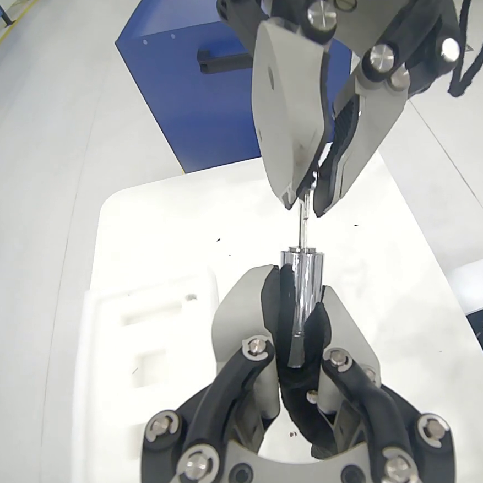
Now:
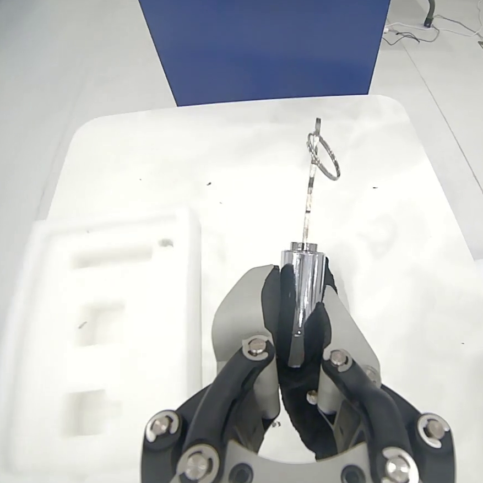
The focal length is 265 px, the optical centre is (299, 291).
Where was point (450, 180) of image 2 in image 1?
[439, 186]
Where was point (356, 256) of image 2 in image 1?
[345, 287]
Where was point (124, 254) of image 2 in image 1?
[160, 310]
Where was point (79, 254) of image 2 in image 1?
[124, 313]
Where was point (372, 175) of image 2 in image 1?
[353, 214]
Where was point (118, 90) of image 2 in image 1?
[122, 142]
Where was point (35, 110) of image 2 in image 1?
[49, 169]
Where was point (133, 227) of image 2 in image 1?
[164, 286]
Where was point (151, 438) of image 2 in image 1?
on the gripper
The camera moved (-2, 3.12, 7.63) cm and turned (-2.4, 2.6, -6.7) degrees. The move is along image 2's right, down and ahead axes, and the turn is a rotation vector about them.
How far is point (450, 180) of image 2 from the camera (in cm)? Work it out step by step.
In image 1: (439, 186)
Lens distortion: too large to triangulate
Estimated depth ≈ 122.5 cm
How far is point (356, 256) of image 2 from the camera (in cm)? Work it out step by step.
In image 1: (345, 287)
Lens distortion: small
Without the rotation = (345, 287) rotated by (2.4, -2.6, 6.7) degrees = (334, 281)
Disparity in y = 281 − 256 = 25 px
Pixels from centre = 281 − 291 = -10 px
Depth = (focal length × move down − pixels from centre × move ahead) ÷ disparity = (265 × 3.12 − (-10) × 7.63) ÷ 25 = (826.8 − (-76.3)) ÷ 25 = 903.1 ÷ 25 = 36.1 cm
